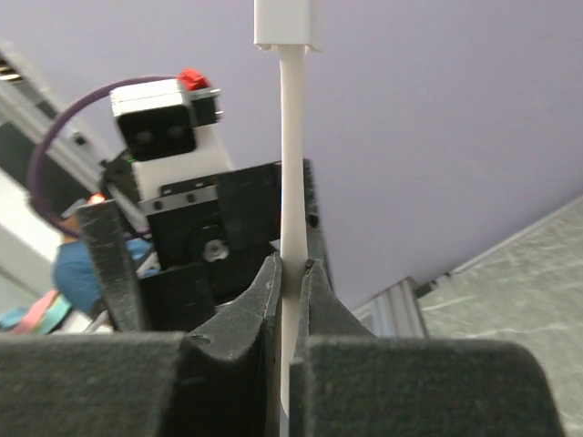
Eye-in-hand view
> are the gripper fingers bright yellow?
No, they're dark grey or black
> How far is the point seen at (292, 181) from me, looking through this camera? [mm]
130 millimeters.
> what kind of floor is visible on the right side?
Grey, mottled floor
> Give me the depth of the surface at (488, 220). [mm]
715 millimeters.
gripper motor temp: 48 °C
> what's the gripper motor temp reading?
48 °C
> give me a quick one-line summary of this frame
Dark gripper fingers hold a thin white rod with a wider white end at the top, with blurred black and white machinery and a pale wall behind.
